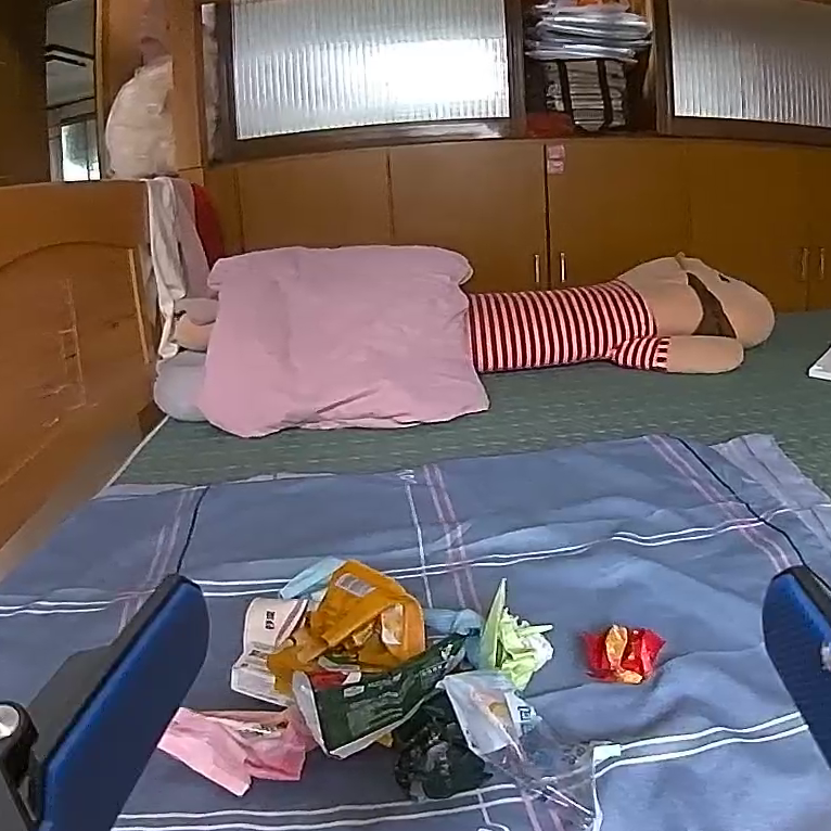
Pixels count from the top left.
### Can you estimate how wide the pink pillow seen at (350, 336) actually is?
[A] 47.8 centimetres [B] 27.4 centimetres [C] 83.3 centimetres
[A] 47.8 centimetres

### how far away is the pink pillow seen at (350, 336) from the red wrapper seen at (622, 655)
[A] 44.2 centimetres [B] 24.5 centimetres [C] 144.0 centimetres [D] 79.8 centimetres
[D] 79.8 centimetres

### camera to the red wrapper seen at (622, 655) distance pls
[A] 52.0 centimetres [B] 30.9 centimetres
[A] 52.0 centimetres

